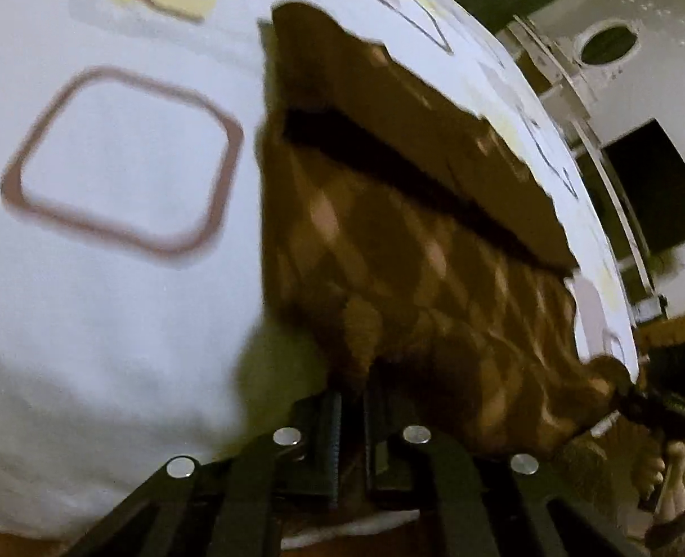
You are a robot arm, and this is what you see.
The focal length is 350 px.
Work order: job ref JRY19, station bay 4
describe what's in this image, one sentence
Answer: A black gripper is at the edge of a brown checked cloth lying on a white sheet printed with shapes, and a second hand-held gripper is at the cloth's other end on the right.
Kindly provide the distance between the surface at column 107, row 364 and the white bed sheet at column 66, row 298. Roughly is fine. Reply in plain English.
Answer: Roughly 28 millimetres in a straight line.
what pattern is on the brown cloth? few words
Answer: crisscross checks in lighter brown
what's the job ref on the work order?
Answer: The job ref is JRY19.
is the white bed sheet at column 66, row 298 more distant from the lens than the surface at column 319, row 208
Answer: No.
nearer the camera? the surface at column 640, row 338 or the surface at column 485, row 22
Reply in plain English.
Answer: Pretty sure it's the surface at column 640, row 338.
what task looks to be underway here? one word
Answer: folding
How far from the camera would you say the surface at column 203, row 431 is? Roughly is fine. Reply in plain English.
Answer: Around 110 millimetres.
